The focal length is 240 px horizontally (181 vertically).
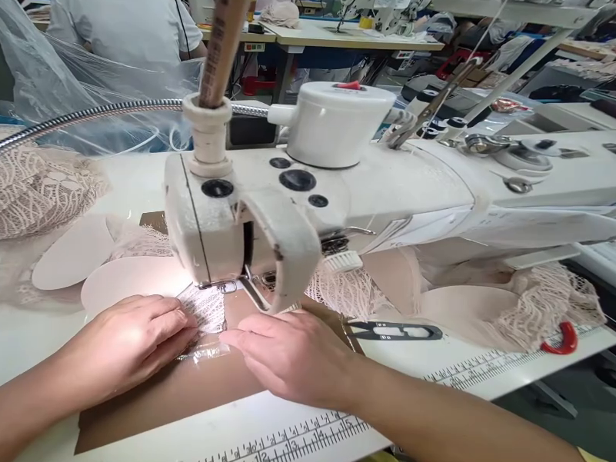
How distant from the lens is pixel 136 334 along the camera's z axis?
16.3cm

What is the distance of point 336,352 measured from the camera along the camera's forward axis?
0.718 ft

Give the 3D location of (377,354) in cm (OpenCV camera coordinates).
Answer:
(6.9, 16.9, 28.4)

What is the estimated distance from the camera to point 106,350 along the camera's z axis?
0.15 metres

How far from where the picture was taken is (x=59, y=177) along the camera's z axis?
0.24 meters

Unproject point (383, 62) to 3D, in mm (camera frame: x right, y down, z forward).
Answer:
(483, -1468, 1628)

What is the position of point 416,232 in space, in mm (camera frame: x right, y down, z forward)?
(57, 0, 147)

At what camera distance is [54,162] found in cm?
24.3

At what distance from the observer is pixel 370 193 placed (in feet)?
0.40

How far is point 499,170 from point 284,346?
21.3 cm

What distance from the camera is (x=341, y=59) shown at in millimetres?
1540

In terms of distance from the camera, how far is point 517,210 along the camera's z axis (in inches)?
6.70

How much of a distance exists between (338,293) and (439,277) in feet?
0.53

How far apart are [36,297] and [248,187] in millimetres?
289

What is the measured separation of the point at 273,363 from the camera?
0.19 m
